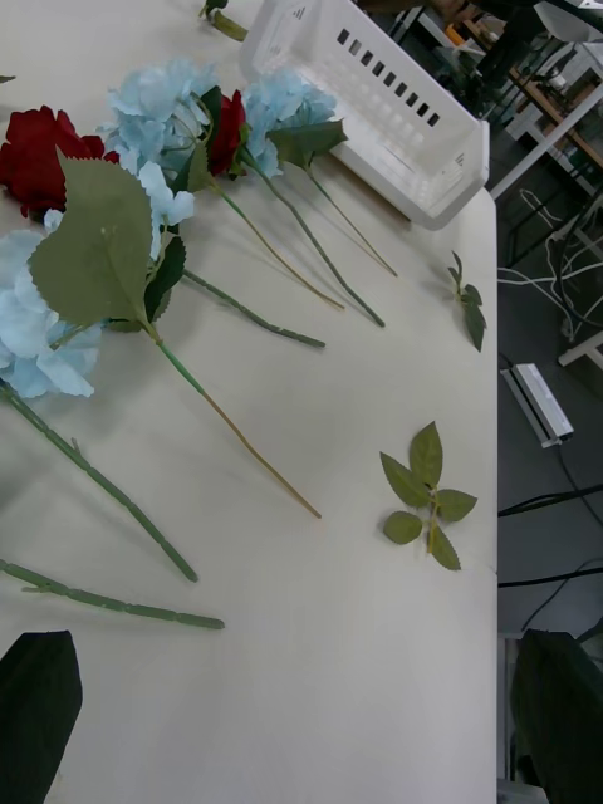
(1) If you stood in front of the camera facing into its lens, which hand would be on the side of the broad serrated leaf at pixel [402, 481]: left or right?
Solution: left
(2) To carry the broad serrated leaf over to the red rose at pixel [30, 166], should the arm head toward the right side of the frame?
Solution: no
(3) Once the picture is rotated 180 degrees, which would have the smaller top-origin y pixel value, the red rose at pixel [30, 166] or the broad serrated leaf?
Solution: the broad serrated leaf
